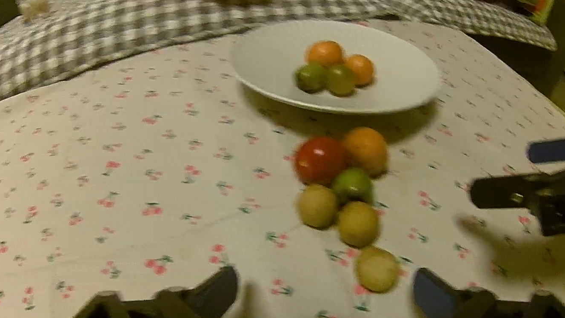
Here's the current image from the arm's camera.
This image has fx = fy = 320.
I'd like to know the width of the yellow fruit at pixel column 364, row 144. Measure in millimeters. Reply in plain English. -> The width across the yellow fruit at pixel column 364, row 144 works out to 30 mm.
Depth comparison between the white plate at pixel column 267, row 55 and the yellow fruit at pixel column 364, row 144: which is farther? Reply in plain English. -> Out of the white plate at pixel column 267, row 55 and the yellow fruit at pixel column 364, row 144, the one further from the camera is the white plate.
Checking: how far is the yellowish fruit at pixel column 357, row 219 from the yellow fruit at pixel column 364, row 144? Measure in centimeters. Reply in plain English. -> The distance separating the yellowish fruit at pixel column 357, row 219 and the yellow fruit at pixel column 364, row 144 is roughly 6.1 cm.
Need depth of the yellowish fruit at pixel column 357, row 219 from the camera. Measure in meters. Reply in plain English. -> The distance from the camera to the yellowish fruit at pixel column 357, row 219 is 0.188 m.
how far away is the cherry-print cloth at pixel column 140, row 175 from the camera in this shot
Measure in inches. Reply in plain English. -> The distance from the camera to the cherry-print cloth at pixel column 140, row 175 is 8.5 in.
